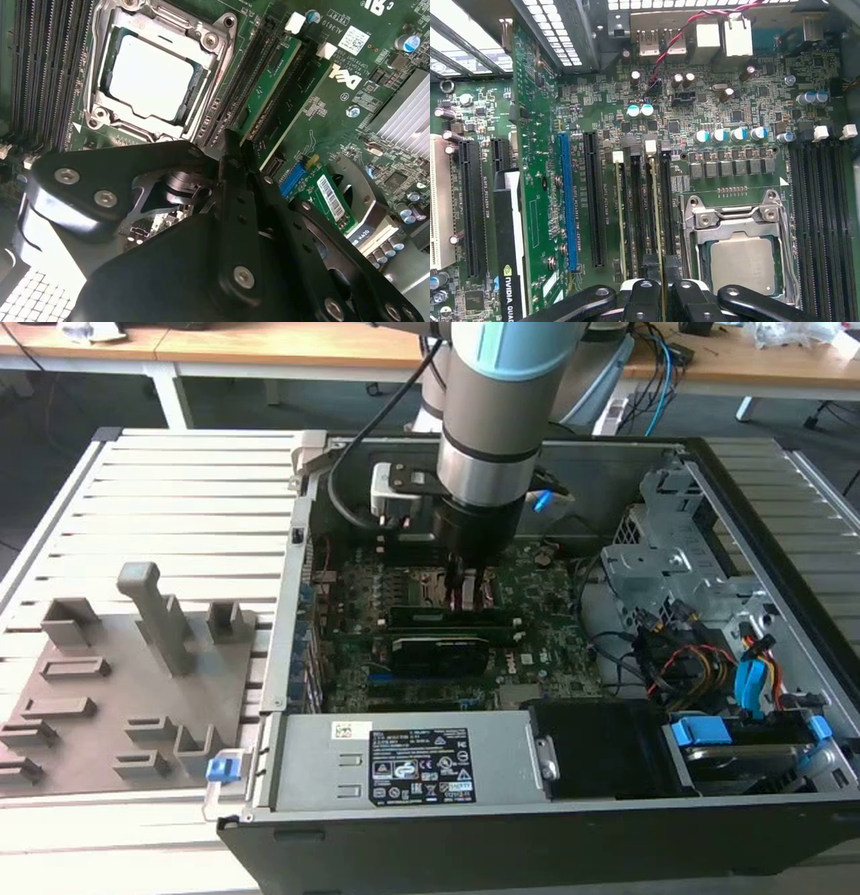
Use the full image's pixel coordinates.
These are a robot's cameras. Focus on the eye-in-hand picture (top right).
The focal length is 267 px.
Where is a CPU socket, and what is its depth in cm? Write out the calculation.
Position in the image: (742, 257)
Edges: (684, 255), (791, 247)
Size in the image = sqrt((791 - 684)**2 + (255 - 247)**2) = 107 px
Real size ~ 7.7 cm
Depth = focal length * real size / size in the image = 267 * 7.7 / 107 = 19.2 cm
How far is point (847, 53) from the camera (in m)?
0.188
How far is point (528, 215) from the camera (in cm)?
11.5
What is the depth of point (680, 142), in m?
0.187
